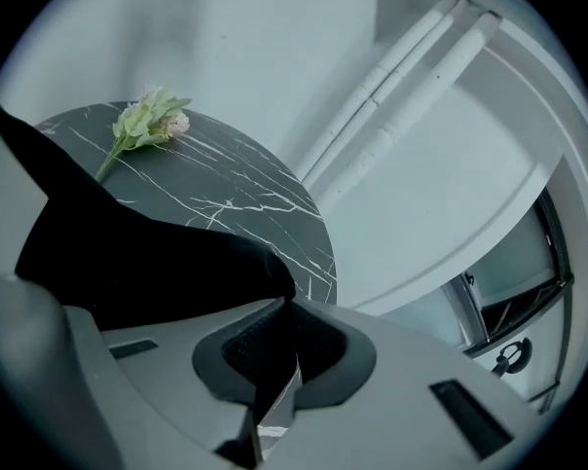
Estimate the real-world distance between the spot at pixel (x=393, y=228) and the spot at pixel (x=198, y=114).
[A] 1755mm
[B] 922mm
[B] 922mm
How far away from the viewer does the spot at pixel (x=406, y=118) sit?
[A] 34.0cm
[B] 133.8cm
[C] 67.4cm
[A] 34.0cm
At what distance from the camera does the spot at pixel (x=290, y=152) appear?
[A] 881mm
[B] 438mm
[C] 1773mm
[A] 881mm
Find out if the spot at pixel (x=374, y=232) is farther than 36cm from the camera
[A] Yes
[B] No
[A] Yes
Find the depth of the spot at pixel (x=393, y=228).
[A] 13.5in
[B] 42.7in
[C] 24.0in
[C] 24.0in
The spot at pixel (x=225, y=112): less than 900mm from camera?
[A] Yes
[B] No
[A] Yes
